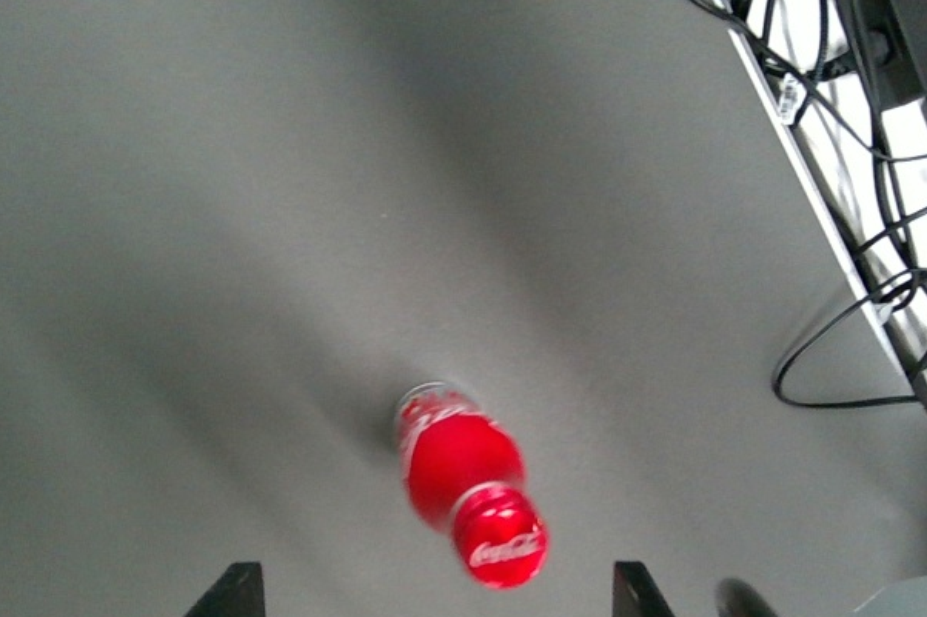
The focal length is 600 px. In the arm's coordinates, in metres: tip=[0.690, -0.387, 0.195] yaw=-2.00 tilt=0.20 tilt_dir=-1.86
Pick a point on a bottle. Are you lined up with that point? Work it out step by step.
Bottle: at (464, 471)
Going straight down, the gripper lands at: (407, 488)
Gap right in the image ≈ 0.018 m
Gap up in the image ≈ 0.011 m
Image right, in the arm's axes = (cos(yaw), sin(yaw)) = (cos(-2.00), sin(-2.00)) = (-0.416, -0.909)
Image up, in the arm's axes = (-sin(yaw), cos(yaw)) = (0.909, -0.416)
Move = gap right × image right + gap up × image up = 0.018 × (-0.416, -0.909) + 0.011 × (0.909, -0.416) = (0.003, -0.021) m
Target = tip + move = (0.690, -0.387) + (0.003, -0.021) = (0.693, -0.408) m
Distance to move = √(0.003² + (-0.021)²) = 0.021 m
Lined up (within 0.02 m)? 0.021 ≥ 0.02, so no
